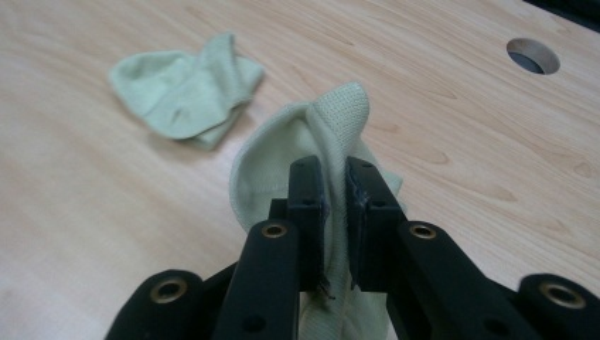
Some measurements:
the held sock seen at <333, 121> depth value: 4.5in.
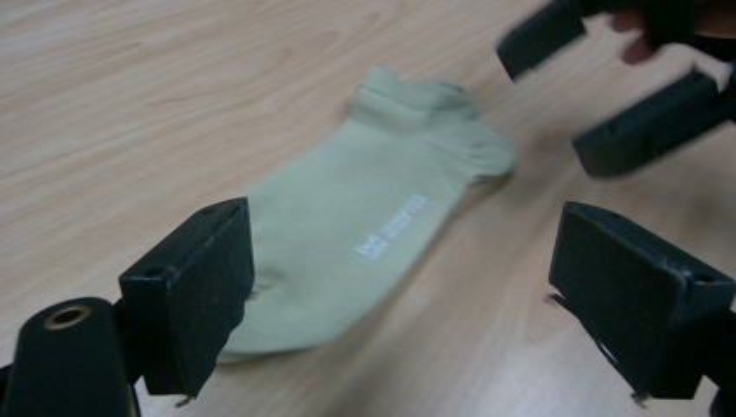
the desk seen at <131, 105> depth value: 8.3in.
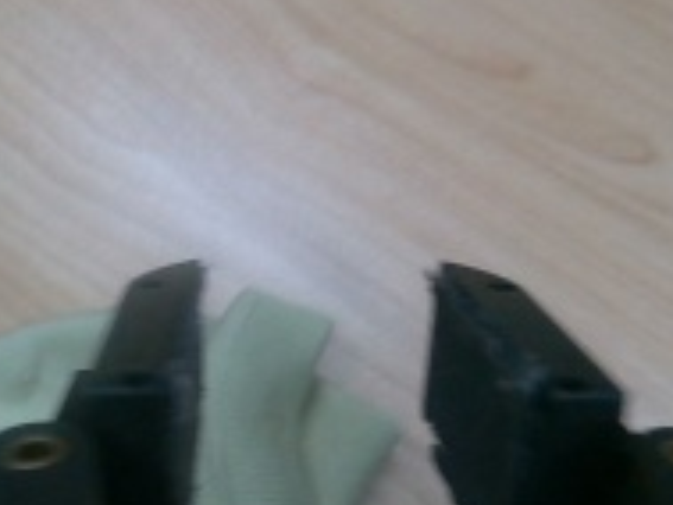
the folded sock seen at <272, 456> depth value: 6.5in.
